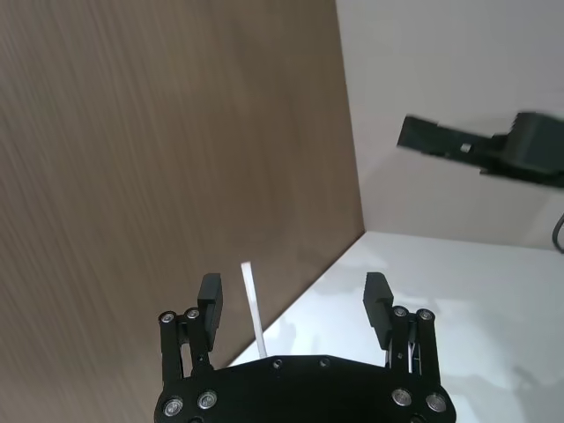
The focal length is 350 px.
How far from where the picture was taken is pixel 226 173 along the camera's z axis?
0.461 metres

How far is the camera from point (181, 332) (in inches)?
6.22

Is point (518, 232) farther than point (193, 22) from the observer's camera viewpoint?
Yes

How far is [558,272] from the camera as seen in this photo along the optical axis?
55.0 cm

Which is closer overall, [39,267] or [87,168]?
[39,267]

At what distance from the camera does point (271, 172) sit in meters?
0.534

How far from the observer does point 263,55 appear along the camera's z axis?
1.631 ft

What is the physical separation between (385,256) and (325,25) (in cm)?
44.8

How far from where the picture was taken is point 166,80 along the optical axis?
380 mm

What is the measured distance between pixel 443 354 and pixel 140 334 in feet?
1.204

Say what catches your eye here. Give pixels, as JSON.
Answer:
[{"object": "straw", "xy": [254, 308]}]

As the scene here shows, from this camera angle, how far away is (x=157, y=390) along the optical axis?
0.401 meters

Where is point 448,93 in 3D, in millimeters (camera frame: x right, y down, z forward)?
(287, -205, 591)

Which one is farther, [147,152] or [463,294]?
[463,294]

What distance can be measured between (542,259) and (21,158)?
74.0cm

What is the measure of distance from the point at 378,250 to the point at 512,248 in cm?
24.2

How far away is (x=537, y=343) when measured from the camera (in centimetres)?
42.6

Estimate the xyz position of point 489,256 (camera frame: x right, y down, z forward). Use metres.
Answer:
(0.377, 0.079, 0.622)
